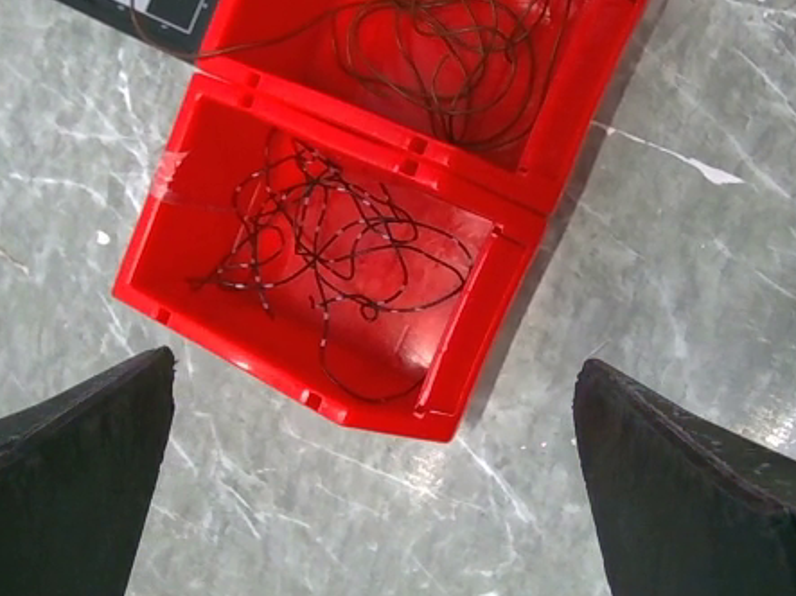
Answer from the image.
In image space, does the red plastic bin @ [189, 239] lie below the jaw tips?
no

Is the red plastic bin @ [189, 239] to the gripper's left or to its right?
left

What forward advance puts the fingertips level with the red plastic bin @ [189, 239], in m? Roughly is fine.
approximately 0.17 m

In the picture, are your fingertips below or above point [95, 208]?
below

